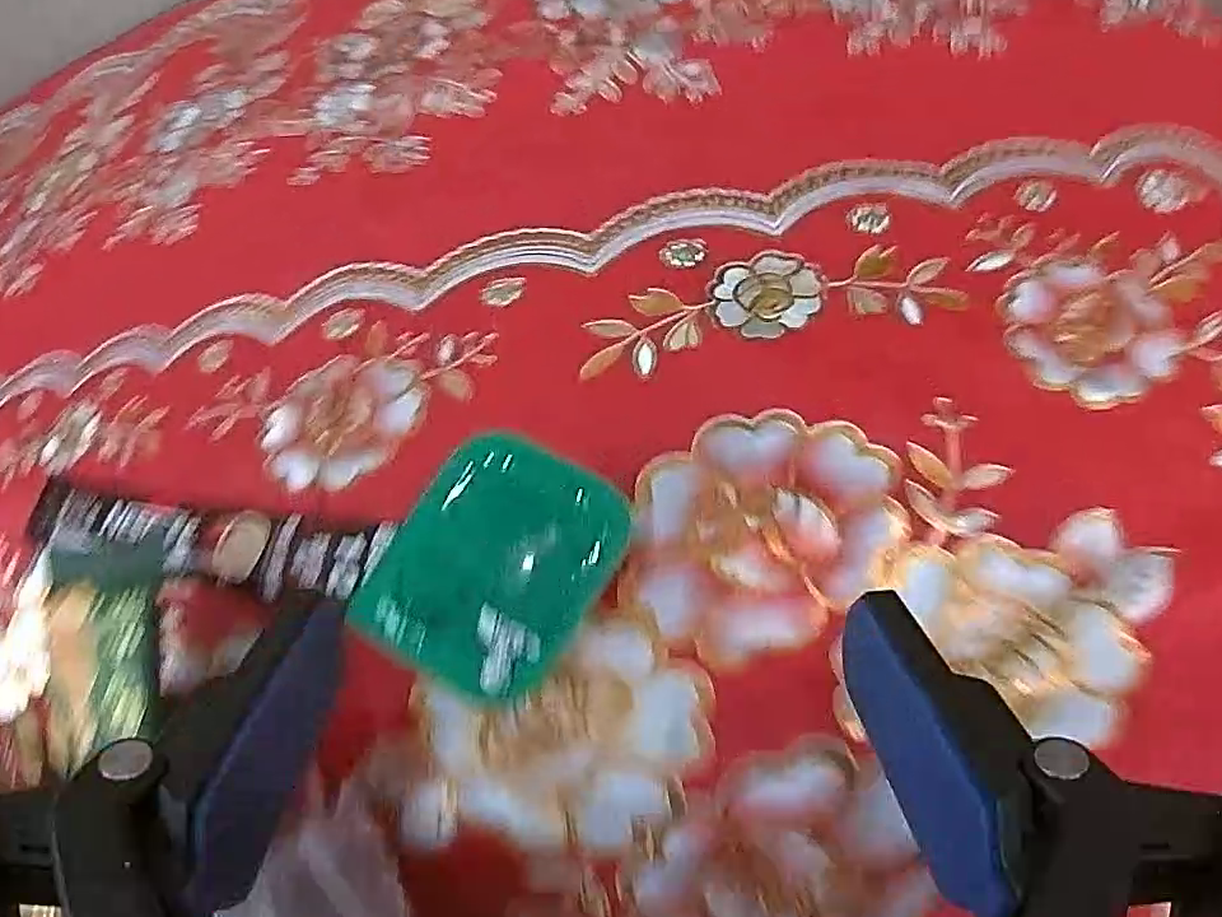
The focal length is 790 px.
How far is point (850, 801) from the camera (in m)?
0.129
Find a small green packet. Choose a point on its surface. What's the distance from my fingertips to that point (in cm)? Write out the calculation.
Where the fingertips would meet: at (599, 602), depth: about 12.9 cm
Small green packet: at (512, 541), depth: about 15.7 cm
Forward = object depth - fingertip depth = 15.7 - 12.9 = 2.8 cm
Right of the fingertips: about -1.7 cm
Down from the fingertips: about -0.5 cm
Straight-line distance = sqrt(forward^2 + right^2 + down^2) = sqrt(2.8^2 + (-1.7)^2 + (-0.5)^2) = 3.3 cm
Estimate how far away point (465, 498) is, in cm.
16.3
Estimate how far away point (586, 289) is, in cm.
21.2
